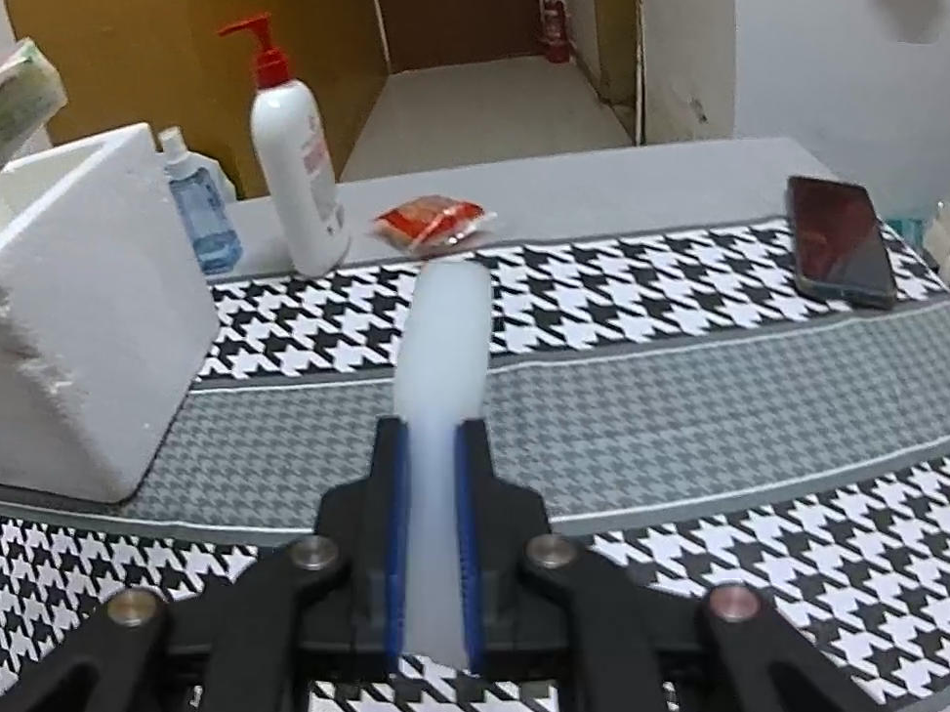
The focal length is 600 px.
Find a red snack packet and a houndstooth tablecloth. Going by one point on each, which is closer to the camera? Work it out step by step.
Red snack packet: pixel (434, 224), depth ≈ 44.6 cm
Houndstooth tablecloth: pixel (722, 399), depth ≈ 28.9 cm
Comparison: 28.9 < 44.6
Answer: houndstooth tablecloth
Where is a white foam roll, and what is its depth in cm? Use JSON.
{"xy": [444, 360], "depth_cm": 14.3}
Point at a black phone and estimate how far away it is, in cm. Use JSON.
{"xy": [840, 238], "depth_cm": 36.2}
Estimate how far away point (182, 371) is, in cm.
36.3
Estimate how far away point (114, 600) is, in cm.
6.3
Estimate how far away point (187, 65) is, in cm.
137.1
